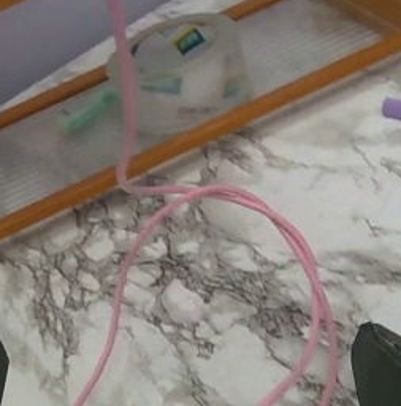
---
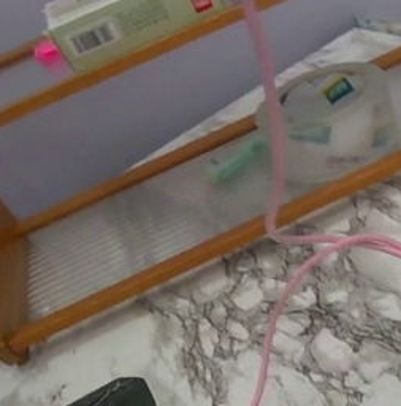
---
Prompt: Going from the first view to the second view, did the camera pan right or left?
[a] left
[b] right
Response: [a]

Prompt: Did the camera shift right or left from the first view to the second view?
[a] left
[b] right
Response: [a]

